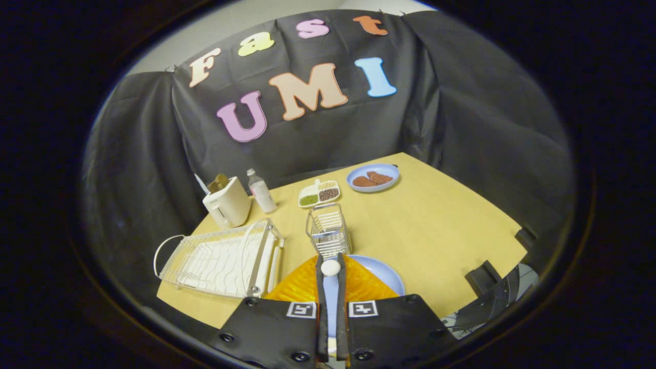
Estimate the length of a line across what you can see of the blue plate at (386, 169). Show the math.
Actual size: about 20.4 cm
Opposite edges: (347, 181), (399, 175)
Apparent size = sqrt((399 - 347)^2 + (181 - 175)^2) = 52 px
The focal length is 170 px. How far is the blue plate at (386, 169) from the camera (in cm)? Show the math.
Distance from the camera = focal length * actual size / apparent size = 170 * 20.4 / 52 = 66.7 cm
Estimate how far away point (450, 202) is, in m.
0.39
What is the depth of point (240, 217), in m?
0.61
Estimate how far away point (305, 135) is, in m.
0.85
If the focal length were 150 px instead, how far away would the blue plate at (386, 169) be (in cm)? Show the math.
Distance from the camera = focal length * actual size / apparent size = 150 * 20.4 / 52 = 58.8 cm
